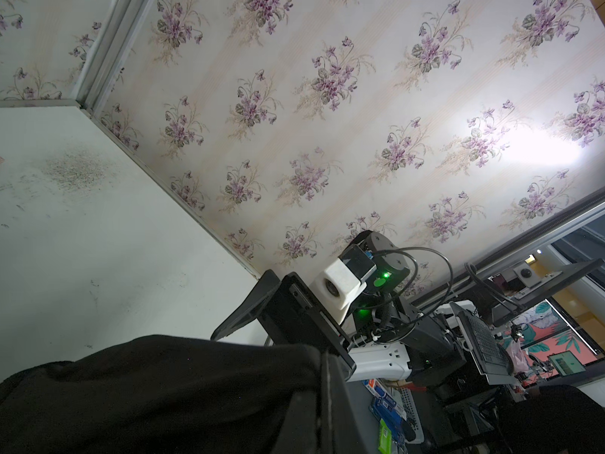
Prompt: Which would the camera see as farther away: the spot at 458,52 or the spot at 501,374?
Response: the spot at 501,374

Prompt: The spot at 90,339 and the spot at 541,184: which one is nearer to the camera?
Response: the spot at 90,339

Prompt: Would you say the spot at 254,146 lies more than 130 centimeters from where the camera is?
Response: no

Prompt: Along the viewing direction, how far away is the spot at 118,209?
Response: around 58.6 centimeters

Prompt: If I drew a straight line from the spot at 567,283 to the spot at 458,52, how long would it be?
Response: around 50.0 centimeters

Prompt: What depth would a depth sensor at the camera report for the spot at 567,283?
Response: around 46.7 centimeters

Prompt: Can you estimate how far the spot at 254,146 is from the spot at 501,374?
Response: around 92.4 centimeters

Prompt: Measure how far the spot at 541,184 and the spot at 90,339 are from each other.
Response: around 96.6 centimeters

